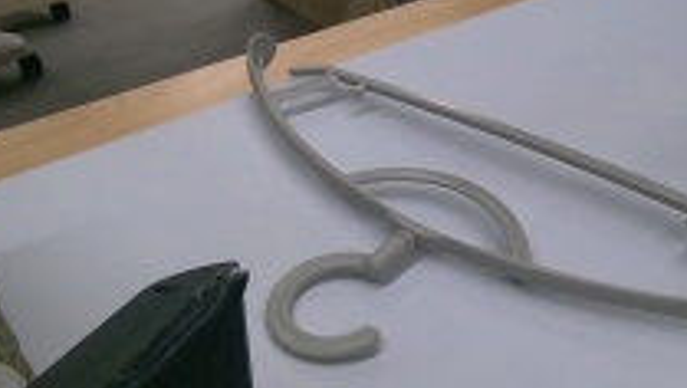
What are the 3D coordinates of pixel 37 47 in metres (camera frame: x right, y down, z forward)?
(-0.760, -0.366, 1.994)

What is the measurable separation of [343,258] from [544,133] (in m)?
0.171

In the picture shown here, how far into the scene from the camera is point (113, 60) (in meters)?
1.916

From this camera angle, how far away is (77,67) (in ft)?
6.207

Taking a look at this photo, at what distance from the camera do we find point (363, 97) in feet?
1.600

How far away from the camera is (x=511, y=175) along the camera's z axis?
0.404 metres

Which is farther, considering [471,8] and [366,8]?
[366,8]

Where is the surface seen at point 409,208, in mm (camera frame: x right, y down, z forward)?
(36, 8, 383)

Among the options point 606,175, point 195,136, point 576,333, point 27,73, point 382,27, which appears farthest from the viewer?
point 27,73

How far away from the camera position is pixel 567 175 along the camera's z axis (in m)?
0.400

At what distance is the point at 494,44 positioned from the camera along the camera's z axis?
1.793ft

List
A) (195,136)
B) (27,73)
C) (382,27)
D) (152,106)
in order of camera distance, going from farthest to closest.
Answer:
(27,73), (382,27), (152,106), (195,136)

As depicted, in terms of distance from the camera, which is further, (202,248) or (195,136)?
(195,136)

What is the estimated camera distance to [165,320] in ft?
0.278

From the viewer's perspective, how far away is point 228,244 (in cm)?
37.2

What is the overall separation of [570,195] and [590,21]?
9.80 inches

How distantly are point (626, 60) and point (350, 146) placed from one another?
231 millimetres

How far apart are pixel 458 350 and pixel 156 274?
151mm

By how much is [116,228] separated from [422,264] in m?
0.160

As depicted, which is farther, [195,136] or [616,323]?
[195,136]

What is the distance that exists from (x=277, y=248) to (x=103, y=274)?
8.2 centimetres

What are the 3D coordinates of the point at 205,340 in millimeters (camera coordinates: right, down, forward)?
(-16, 18, 87)

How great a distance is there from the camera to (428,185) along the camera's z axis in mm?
401
